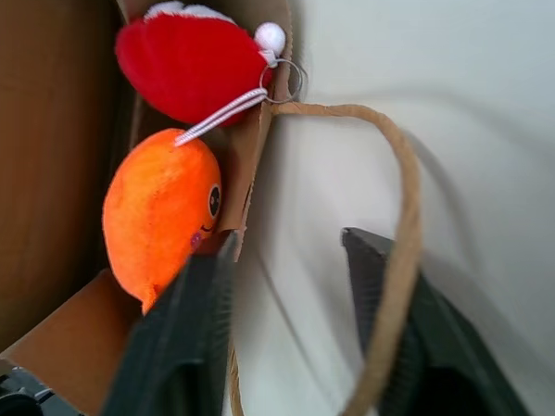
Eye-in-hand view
1. Looking at this photo, what's the depth of the point at (182,233)?
14.1 cm
2. Next: the point at (425,284) or the point at (190,132), which is closer to the camera?
the point at (425,284)
3. At what distance from the camera does the point at (152,207) appear?
13.6 cm
4. Check whether the distance from the camera to the point at (489,279) is below 5 cm. Answer yes or no.
no
5. Please compute the straight-line distance between the point at (425,284) and the point at (182,172).
9.8 cm
6. Along the viewing direction, how far away is the point at (156,88)?
14.2 cm
7. Length of the straight line joining the point at (156,88) and the point at (190,132)?
2.4 cm
8. distance the point at (182,233) and the point at (152,207)
1.5 cm
